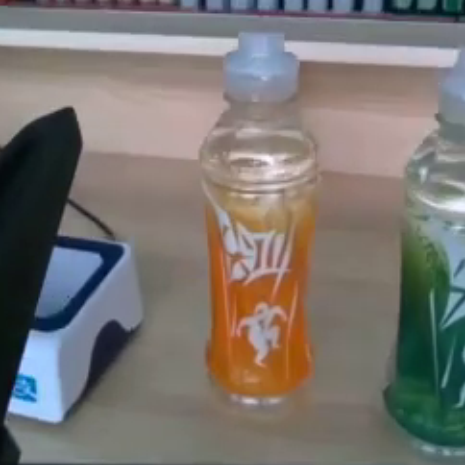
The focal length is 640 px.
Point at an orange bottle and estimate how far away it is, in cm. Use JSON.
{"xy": [258, 248], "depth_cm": 33.7}
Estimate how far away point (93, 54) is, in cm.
75.4
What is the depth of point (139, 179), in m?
0.720
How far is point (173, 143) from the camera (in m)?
0.779
